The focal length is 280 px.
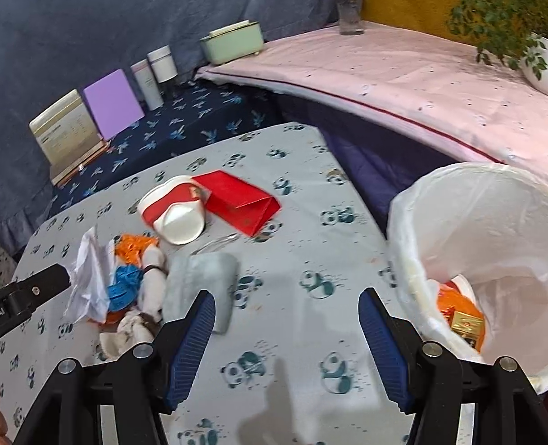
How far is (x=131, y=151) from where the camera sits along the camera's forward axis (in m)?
0.655

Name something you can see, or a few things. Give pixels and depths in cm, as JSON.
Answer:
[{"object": "pink-covered ledge", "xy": [419, 80], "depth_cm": 42.9}, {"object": "white-lined bin", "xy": [497, 266], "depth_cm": 31.2}, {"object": "vase", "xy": [350, 4], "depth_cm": 79.2}]

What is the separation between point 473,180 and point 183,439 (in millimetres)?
393

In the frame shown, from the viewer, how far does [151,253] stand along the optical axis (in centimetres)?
27.8

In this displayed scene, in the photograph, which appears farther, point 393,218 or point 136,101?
point 136,101

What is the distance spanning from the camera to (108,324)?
0.257m

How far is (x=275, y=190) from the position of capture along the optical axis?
34.2 centimetres

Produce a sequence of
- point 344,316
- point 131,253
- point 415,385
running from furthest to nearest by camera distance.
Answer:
point 131,253 > point 344,316 > point 415,385

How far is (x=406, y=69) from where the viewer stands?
0.484 metres

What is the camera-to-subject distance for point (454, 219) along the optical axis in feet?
1.005

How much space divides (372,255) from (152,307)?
20.7 cm

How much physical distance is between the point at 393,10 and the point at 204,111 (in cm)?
85.0

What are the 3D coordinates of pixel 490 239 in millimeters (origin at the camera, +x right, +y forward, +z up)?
(302, 305, -23)

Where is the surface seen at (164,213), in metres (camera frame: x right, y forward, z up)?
(-0.119, 0.288, 0.009)

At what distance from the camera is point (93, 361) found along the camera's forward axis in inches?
8.95

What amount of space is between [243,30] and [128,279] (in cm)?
83.7

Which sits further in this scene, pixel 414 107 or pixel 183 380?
pixel 414 107

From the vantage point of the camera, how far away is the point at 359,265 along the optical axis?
237 mm
